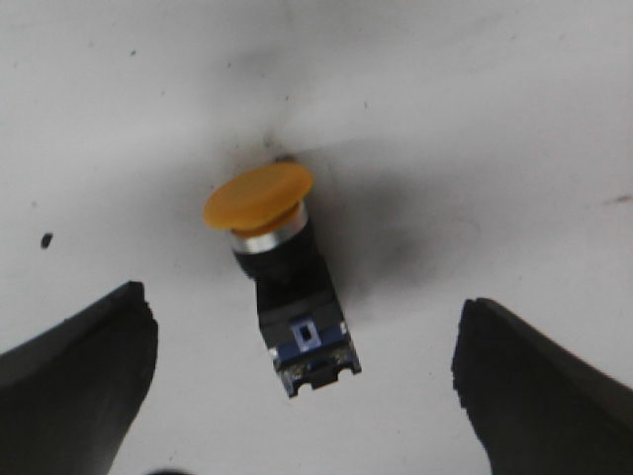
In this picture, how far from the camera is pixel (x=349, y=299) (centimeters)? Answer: 20.4 centimeters.
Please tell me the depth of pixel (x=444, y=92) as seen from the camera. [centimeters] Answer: 18.5 centimeters.
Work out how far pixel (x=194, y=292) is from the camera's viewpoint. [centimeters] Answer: 19.5 centimeters.
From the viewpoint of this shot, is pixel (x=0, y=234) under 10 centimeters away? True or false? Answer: False.
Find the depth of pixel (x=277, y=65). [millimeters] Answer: 176 millimeters.
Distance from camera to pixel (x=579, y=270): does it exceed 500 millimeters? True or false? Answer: False.
